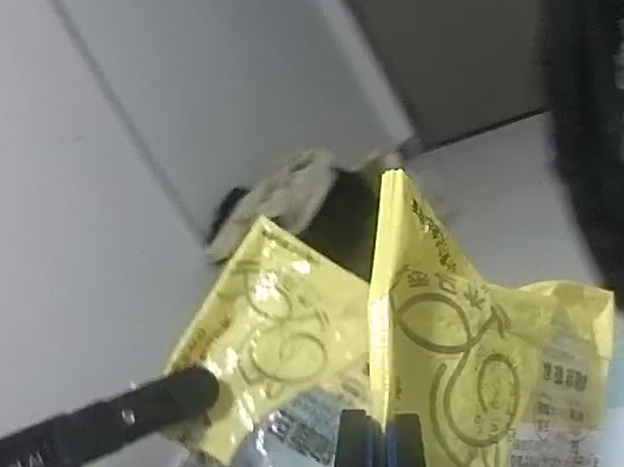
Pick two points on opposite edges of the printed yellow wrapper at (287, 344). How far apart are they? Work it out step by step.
Real size ~ 9.2 cm
Opposite edges: (218, 461), (335, 265)
Apparent size = sqrt((335 - 218)**2 + (461 - 265)**2) = 228 px
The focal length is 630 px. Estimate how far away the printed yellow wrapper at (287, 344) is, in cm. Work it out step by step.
Depth = focal length * real size / apparent size = 630 * 9.2 / 228 = 25.4 cm
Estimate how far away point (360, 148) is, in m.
2.624
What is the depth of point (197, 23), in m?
1.884
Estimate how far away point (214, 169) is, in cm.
182.4
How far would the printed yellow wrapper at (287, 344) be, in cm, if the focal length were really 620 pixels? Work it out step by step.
Depth = focal length * real size / apparent size = 620 * 9.2 / 228 = 25.0 cm
